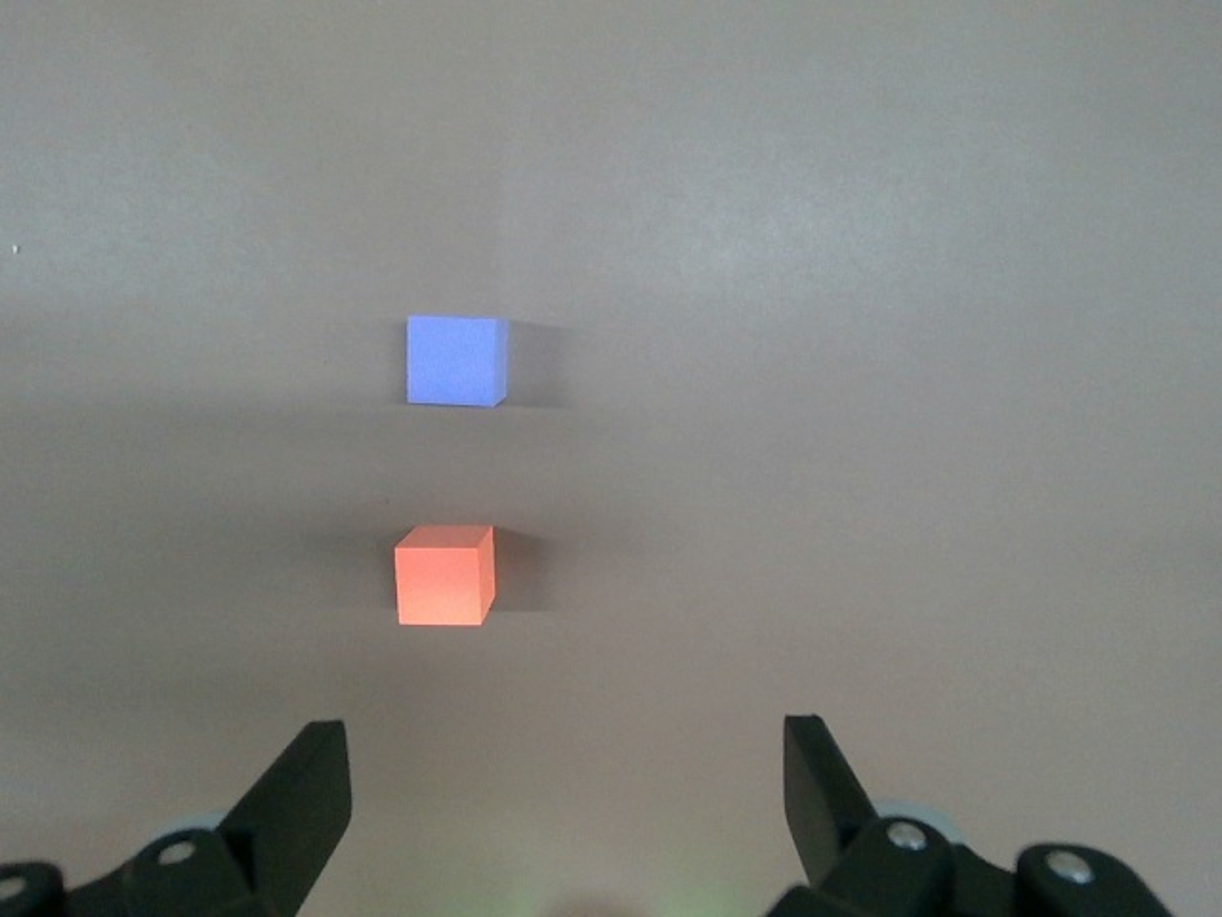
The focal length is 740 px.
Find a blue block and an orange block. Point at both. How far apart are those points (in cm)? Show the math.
Blue block: pixel (455, 354), depth ≈ 50.4 cm
Orange block: pixel (443, 562), depth ≈ 54.0 cm
Difference in the image plane ≈ 14.8 cm
Depth difference = 54.0 - 50.4 = 3.6 cm
Distance = √(difference in the image plane² + depth difference²) = √(14.8² + 3.6²) = 15.2 cm
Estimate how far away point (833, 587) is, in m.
0.598
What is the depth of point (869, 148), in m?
0.525
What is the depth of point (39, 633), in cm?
61.7
